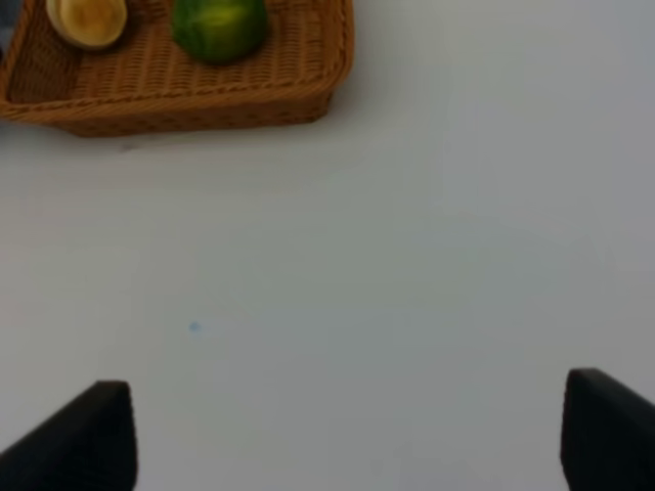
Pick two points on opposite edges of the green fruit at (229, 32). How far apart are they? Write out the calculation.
Real size ~ 8.0 cm
Edge pixels: (173, 32), (266, 32)
Apparent size = 266 - 173 = 93 px
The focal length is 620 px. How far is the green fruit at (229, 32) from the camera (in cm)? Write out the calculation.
Depth = focal length * real size / apparent size = 620 * 8.0 / 93 = 53.3 cm
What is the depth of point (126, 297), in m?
0.458
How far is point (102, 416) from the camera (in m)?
0.105
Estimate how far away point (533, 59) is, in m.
0.536
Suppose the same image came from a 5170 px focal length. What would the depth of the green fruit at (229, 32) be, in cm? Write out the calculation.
Depth = focal length * real size / apparent size = 5170 * 8.0 / 93 = 444.7 cm
